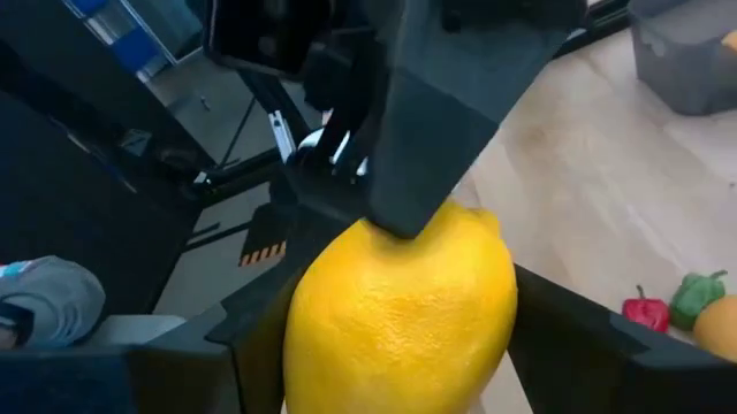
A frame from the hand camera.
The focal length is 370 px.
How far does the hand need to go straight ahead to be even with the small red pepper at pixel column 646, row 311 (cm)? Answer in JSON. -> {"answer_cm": 11.1}
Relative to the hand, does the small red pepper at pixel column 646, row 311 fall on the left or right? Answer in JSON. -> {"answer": "right"}
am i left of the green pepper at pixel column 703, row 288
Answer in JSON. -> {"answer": true}
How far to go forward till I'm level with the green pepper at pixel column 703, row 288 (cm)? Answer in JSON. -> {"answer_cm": 11.0}
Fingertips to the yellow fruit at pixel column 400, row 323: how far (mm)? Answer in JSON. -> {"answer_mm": 34}
